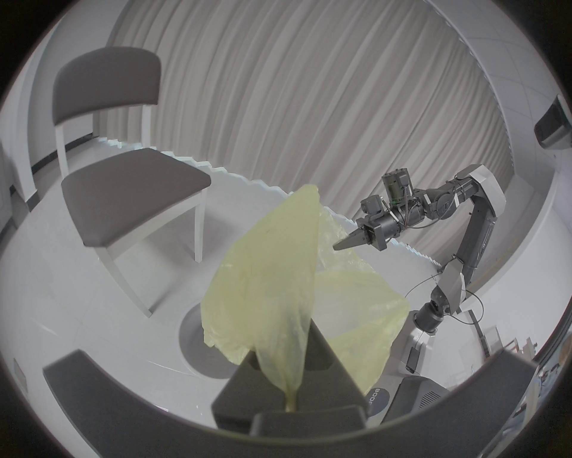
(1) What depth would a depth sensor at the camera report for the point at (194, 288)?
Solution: roughly 0.58 m
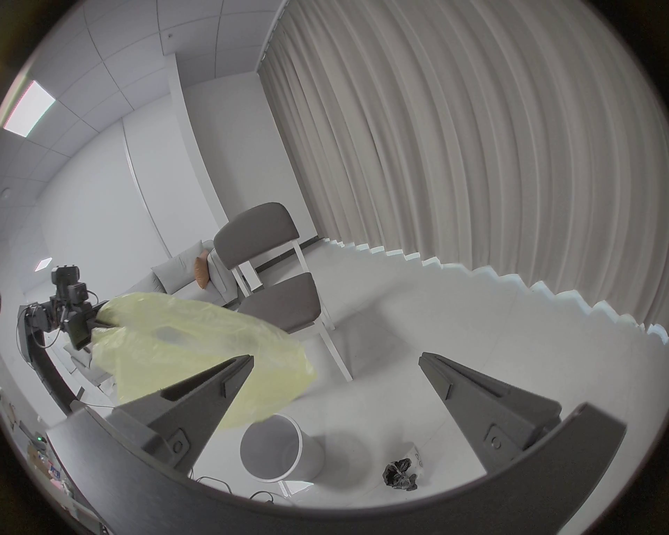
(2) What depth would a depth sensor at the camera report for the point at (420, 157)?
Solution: roughly 1.00 m
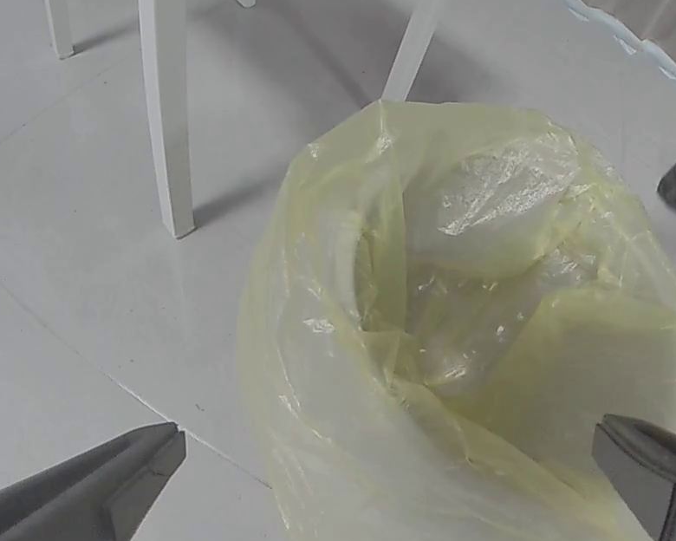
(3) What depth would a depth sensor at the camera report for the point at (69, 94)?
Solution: roughly 0.54 m
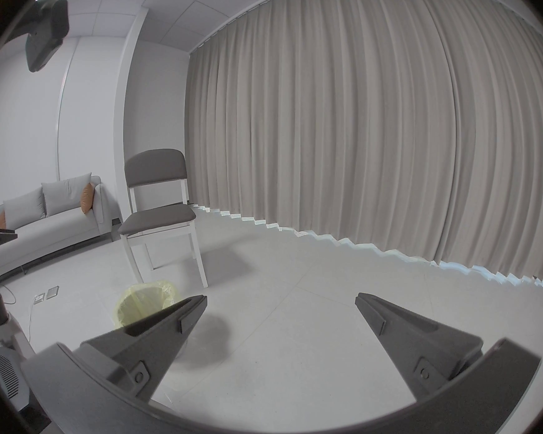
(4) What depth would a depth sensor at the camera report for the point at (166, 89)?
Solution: roughly 1.99 m
